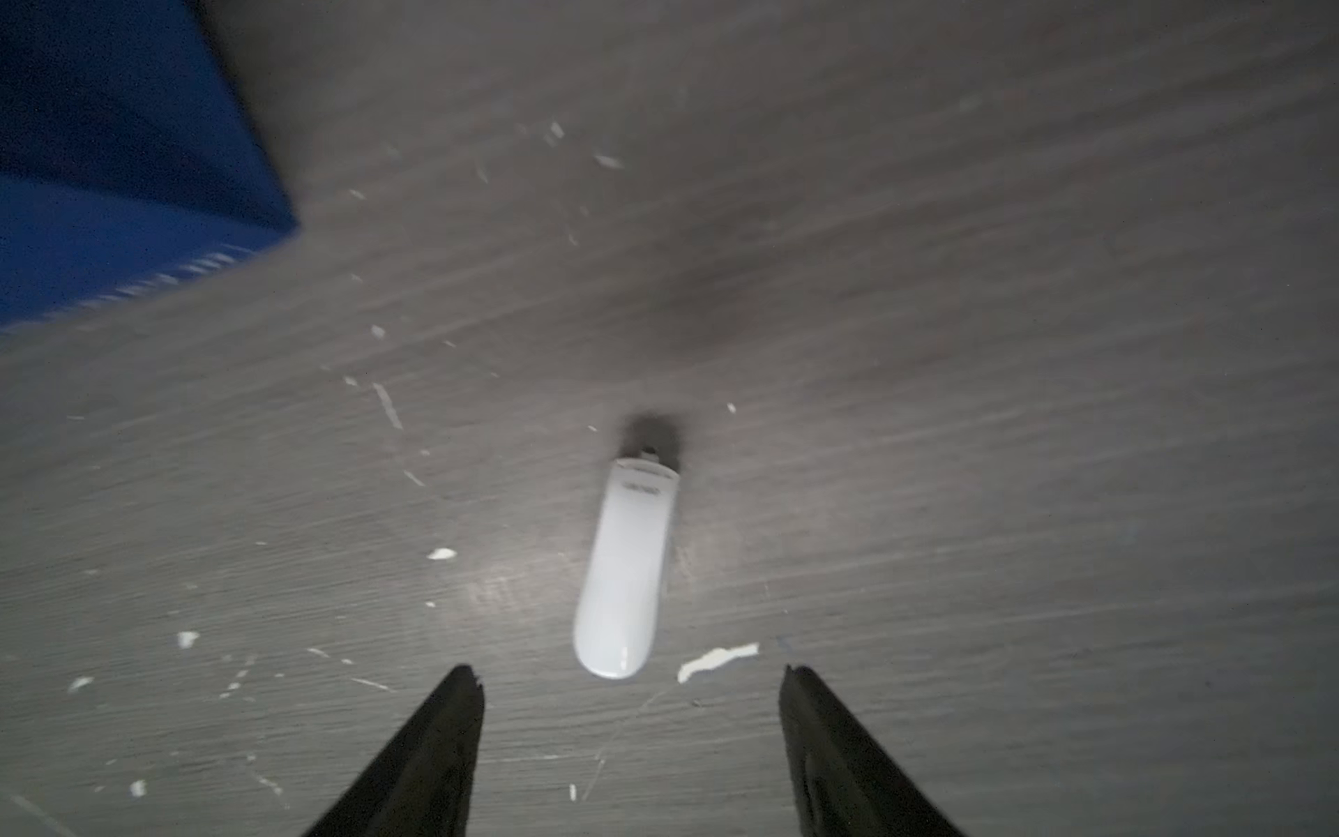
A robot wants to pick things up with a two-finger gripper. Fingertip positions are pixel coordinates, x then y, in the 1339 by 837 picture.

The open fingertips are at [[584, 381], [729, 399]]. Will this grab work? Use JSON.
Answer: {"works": false, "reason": "misses"}

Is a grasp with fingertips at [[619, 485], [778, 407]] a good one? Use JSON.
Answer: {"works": false, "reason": "finger_hits_object"}

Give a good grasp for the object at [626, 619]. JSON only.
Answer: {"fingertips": [[567, 526], [700, 555]]}

